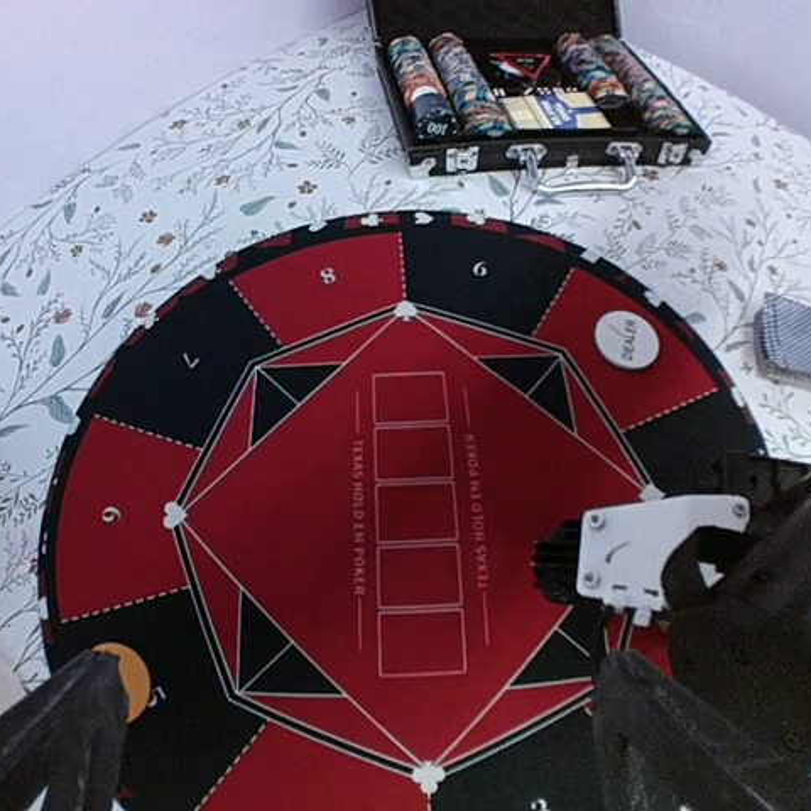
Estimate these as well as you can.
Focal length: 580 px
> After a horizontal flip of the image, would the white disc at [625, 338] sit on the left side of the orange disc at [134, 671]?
Yes
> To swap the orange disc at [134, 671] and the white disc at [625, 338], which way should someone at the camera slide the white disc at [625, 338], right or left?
Left
